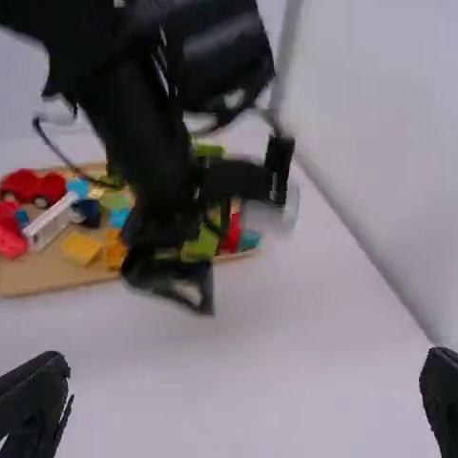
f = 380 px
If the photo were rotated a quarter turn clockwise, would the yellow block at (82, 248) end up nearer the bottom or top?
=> Top.
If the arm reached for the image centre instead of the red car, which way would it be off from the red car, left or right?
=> Right.
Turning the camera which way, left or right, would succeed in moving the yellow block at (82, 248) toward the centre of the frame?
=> Left.
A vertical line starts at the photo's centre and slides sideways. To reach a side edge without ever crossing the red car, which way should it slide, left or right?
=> Right.
